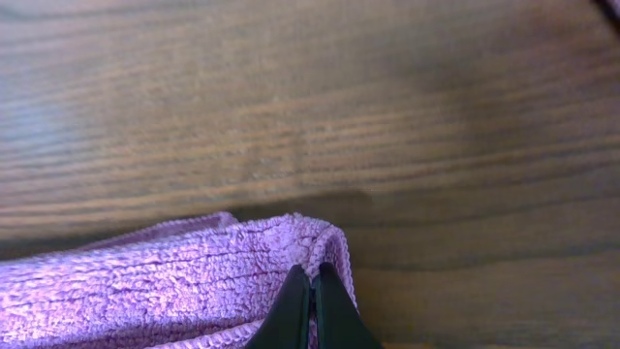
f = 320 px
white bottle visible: NO
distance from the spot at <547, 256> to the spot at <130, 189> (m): 0.174
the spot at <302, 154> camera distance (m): 0.138
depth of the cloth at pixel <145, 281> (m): 0.124
